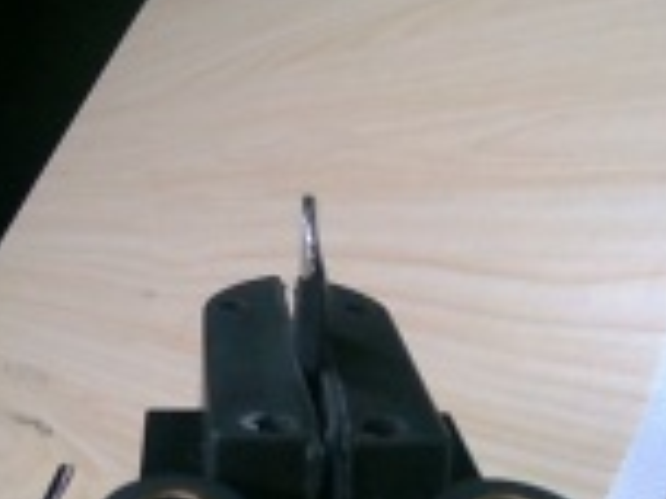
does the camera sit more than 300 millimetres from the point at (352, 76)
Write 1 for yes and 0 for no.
1
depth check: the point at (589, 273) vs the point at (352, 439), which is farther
Between the point at (352, 439) and the point at (589, 273), the one that lies farther from the camera is the point at (589, 273).
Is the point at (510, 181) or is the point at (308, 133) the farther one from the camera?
Between the point at (510, 181) and the point at (308, 133), the object deeper in the scene is the point at (308, 133).
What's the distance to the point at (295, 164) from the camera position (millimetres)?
The camera sees the point at (295, 164) at a depth of 435 millimetres.
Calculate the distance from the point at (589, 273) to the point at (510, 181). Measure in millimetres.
The direct distance between the point at (589, 273) and the point at (510, 181) works out to 55 millimetres.
